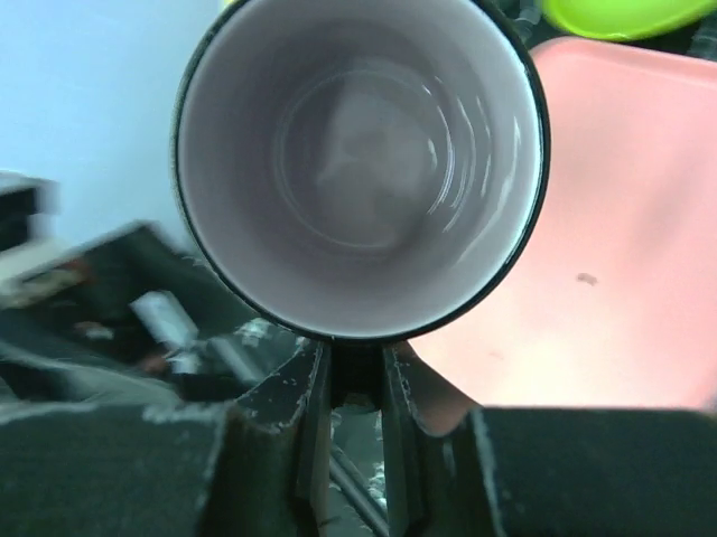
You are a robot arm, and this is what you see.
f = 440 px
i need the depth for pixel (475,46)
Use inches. The camera is 3.7 inches from pixel (475,46).
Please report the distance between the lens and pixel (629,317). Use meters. Around 0.271 meters.
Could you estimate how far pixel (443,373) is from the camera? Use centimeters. 35.6 centimeters from the camera.
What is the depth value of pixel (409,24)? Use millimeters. 101 millimeters.
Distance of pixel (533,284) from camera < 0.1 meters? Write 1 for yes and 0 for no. 0
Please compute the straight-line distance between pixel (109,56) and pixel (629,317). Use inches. I get 26.2 inches.
